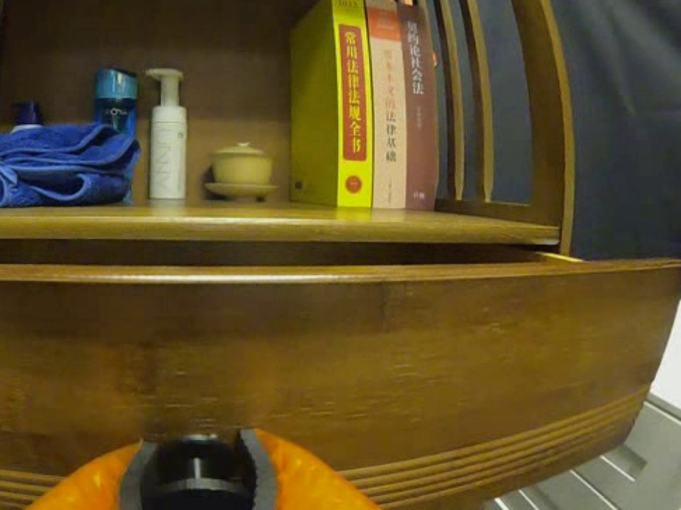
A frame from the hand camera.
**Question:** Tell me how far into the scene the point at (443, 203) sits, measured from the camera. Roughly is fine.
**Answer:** 0.52 meters.

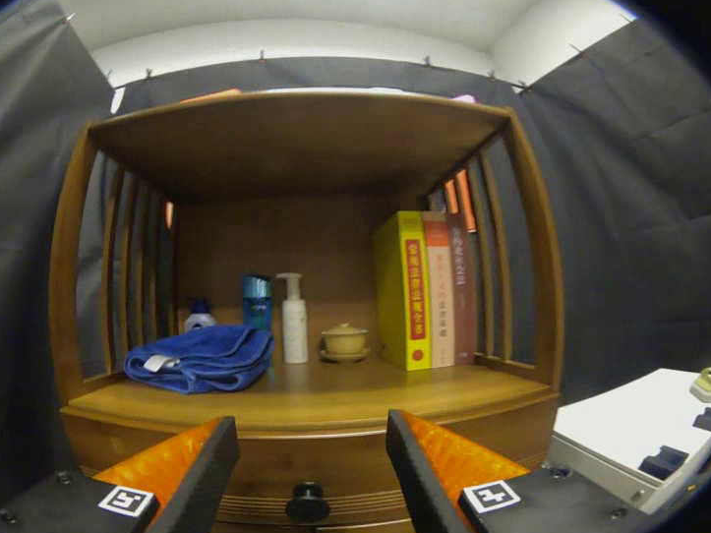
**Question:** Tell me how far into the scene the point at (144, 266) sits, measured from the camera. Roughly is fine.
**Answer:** 0.51 meters.

